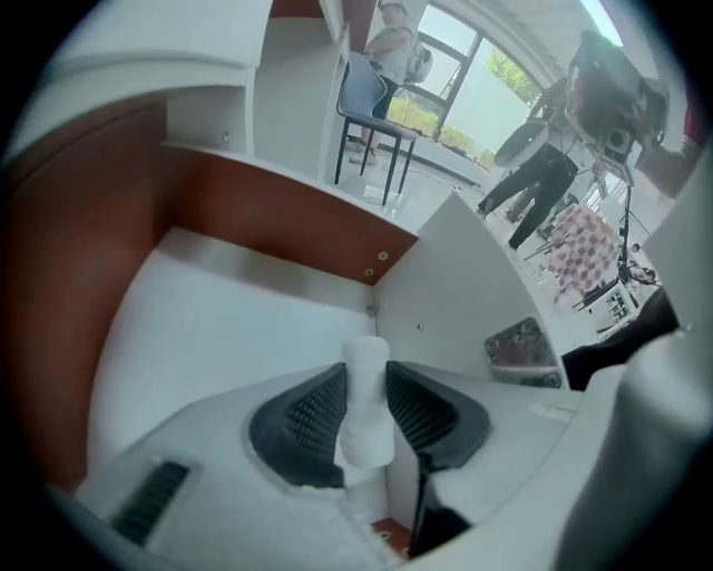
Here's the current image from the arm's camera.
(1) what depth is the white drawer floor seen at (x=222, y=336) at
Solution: 12.7 cm.
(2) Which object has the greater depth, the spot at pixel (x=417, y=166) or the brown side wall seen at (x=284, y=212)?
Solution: The spot at pixel (x=417, y=166).
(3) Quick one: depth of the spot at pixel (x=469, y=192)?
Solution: 206.9 cm.
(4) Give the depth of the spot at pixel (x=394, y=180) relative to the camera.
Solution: 135.5 cm.
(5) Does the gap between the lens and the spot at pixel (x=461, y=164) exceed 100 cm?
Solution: Yes.
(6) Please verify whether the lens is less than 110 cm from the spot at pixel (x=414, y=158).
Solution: No.
